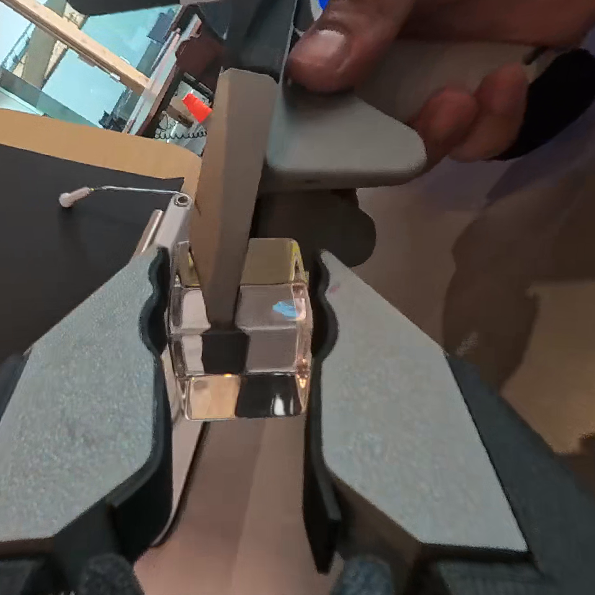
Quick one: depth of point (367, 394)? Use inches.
approx. 3.4 inches
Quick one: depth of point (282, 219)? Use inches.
approx. 7.4 inches
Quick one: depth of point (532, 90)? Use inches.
approx. 7.1 inches
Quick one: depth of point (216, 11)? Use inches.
approx. 101.4 inches
